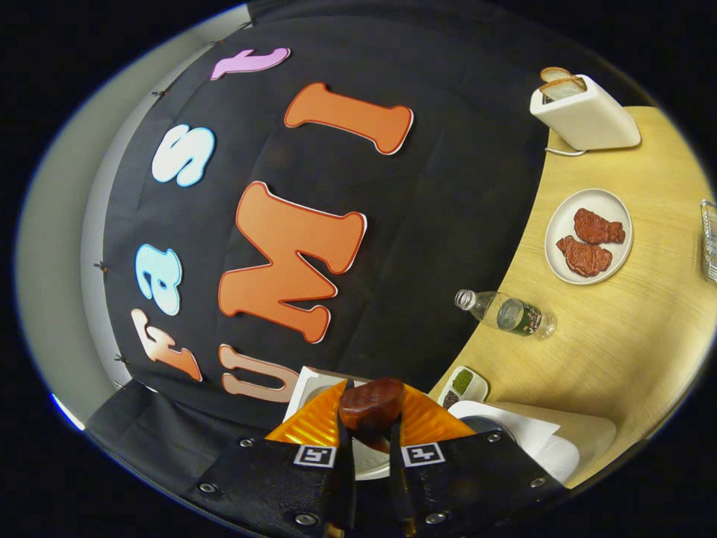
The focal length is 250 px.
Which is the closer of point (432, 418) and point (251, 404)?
point (432, 418)

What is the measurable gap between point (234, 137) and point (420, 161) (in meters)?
0.460

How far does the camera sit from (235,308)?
56.3cm

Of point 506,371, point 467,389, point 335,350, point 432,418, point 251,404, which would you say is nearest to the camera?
point 432,418

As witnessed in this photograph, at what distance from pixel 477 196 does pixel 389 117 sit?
1.005 feet

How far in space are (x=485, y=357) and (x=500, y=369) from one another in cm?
7.7

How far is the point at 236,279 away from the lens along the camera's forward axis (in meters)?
0.543

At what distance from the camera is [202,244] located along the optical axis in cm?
52.3

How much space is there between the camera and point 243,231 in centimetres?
51.4

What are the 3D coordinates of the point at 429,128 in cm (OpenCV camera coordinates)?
(16.6, -38.4, 46.6)

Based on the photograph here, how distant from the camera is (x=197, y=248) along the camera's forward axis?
20.67 inches

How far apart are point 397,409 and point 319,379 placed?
0.186 meters

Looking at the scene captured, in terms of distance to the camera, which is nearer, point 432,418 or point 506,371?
point 432,418

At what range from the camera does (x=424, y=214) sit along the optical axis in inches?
20.70

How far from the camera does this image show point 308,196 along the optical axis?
505mm

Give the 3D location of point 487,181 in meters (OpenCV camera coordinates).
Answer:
(0.322, -0.254, 0.503)

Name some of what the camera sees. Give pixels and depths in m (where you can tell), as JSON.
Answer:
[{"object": "wire basket", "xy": [711, 243]}, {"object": "cooker", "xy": [521, 433]}, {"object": "small two-part dish", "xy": [461, 385], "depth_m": 0.523}]

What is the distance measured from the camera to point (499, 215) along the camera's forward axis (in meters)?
0.527
